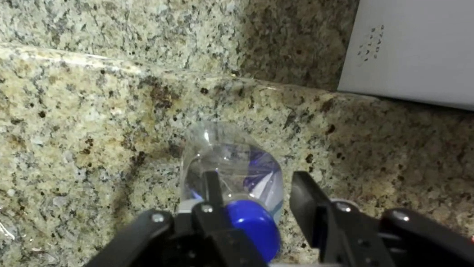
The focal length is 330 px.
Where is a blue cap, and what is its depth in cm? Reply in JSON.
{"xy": [252, 219], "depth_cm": 14.4}
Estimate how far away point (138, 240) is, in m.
0.107
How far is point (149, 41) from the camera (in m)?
0.404
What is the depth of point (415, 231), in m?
0.112
